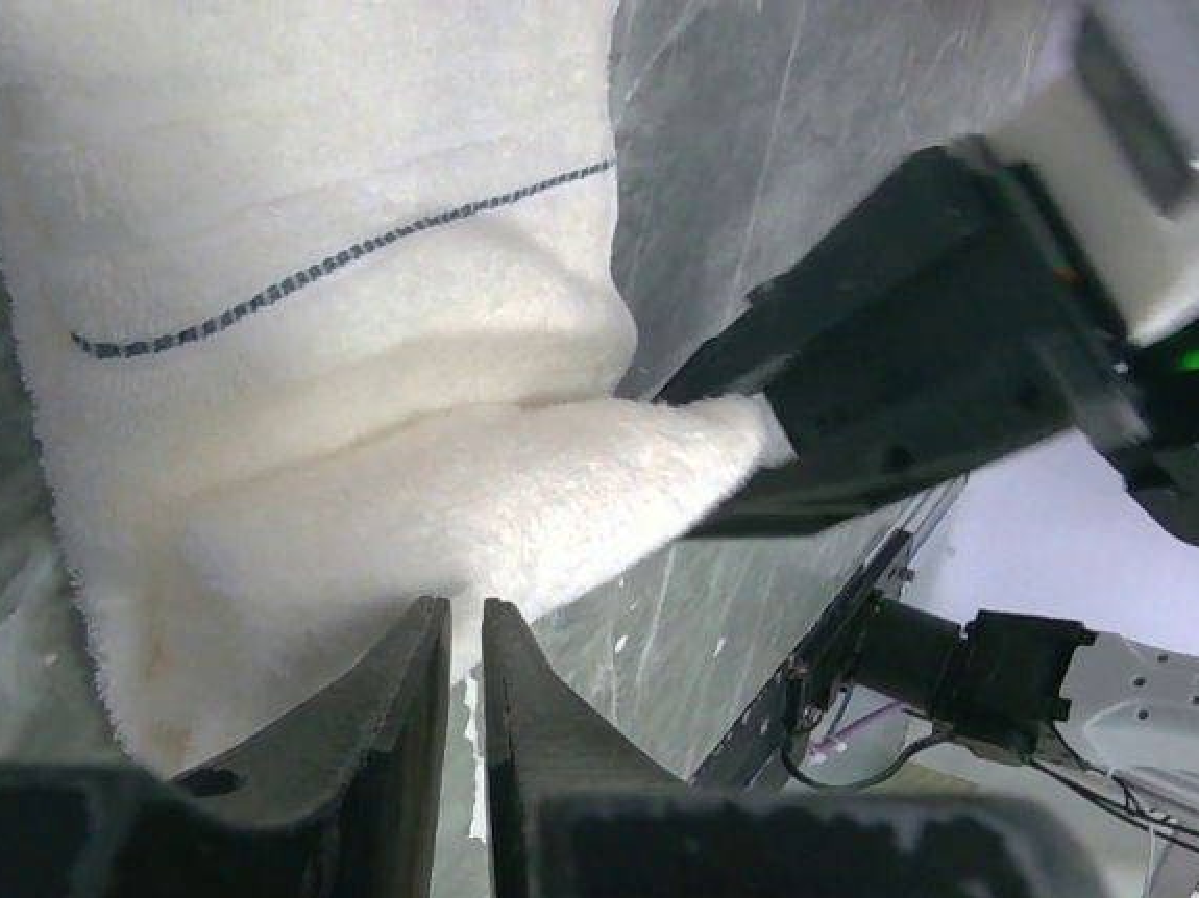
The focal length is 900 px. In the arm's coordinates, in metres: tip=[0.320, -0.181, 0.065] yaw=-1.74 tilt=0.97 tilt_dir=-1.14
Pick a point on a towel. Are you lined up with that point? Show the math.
Towel: at (303, 196)
Going straight down, the gripper lands at: (405, 585)
Error right in the picture ~ 0.010 m, after correcting for the viewing angle (in raw pixels, the point is left of the landing spot)
Error up in the picture ~ 0.063 m
Picture right, in the arm's axes = (cos(yaw), sin(yaw)) = (cos(-1.74), sin(-1.74)) = (-0.168, -0.986)
Picture up, in the arm's axes = (-sin(yaw), cos(yaw)) = (0.986, -0.168)
Move = error right * picture right + error up * picture up = 0.010 * (-0.168, -0.986) + 0.063 * (0.986, -0.168) = (0.060, -0.020) m
Target = tip + move = (0.320, -0.181) + (0.060, -0.020) = (0.380, -0.201) m
Distance to move = sqrt(0.060**2 + (-0.020)**2) = 0.063 m
Lined up (within 0.02 m)? 0.063 >= 0.02, so no
